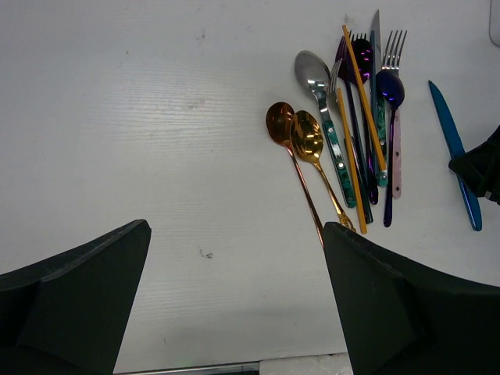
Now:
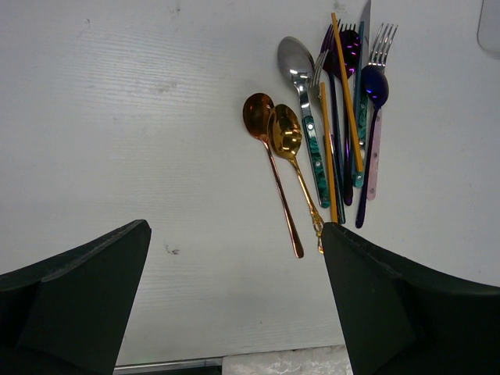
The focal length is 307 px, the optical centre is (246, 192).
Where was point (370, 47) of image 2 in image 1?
[382, 53]
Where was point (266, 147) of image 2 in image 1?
[290, 152]
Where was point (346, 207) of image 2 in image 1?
[372, 206]
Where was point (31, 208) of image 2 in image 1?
[79, 218]
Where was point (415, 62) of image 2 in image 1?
[428, 64]
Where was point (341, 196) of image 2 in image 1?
[366, 195]
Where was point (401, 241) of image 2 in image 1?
[433, 238]
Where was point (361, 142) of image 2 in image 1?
[382, 142]
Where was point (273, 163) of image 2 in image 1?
[297, 167]
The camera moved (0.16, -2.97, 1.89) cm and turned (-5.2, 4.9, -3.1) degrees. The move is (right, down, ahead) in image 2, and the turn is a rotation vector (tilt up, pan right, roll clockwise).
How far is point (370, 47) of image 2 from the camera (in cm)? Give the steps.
Match in image 1: (382, 53)
Lens distortion: small
With the camera's turn undone = (382, 53) rotated by (5.2, -4.9, 3.1) degrees = (365, 31)
Shift in y = 31 - 47 = -16 px
Pixels from centre = 31 - 192 = -161 px
Depth = (focal length * move down - pixels from centre * move ahead) / shift = (307 * (-2.97) - (-161) * 1.89) / (-16) = (-911.79 - (-304.29)) / (-16) = -607.5 / (-16) = 38.0 cm
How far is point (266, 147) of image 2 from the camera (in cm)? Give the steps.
Match in image 1: (290, 152)
Lens distortion: small
With the camera's turn undone = (290, 152) rotated by (5.2, -4.9, 3.1) degrees = (267, 125)
Shift in y = 125 - 147 = -22 px
Pixels from centre = 125 - 192 = -67 px
Depth = (focal length * move down - pixels from centre * move ahead) / shift = (307 * (-2.97) - (-67) * 1.89) / (-22) = (-911.79 - (-126.63)) / (-22) = -785.16 / (-22) = 35.7 cm
